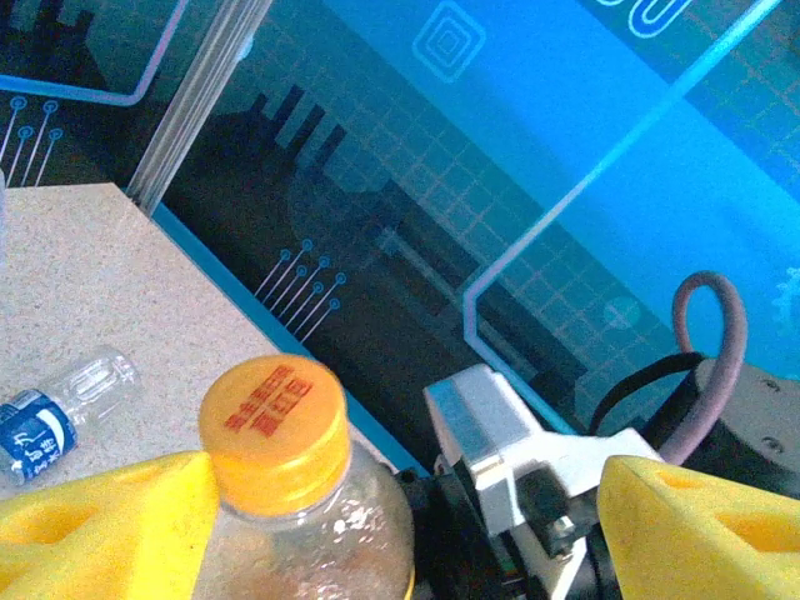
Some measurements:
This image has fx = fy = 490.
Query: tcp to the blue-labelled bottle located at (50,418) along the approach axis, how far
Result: 23.6 cm
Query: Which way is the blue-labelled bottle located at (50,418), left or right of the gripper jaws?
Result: left
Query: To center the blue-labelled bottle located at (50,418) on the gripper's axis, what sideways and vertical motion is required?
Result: left by 29.3 cm, then down by 19.4 cm
